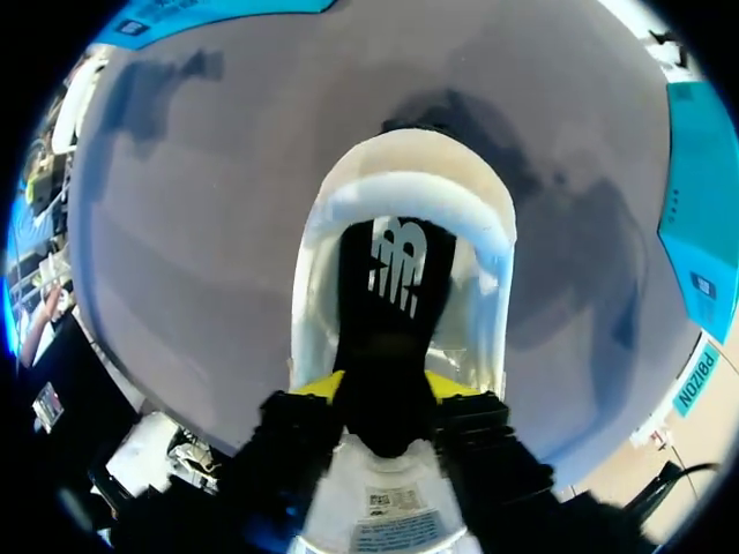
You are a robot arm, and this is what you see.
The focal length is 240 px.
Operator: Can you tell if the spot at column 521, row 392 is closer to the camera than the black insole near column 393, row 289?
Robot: No.
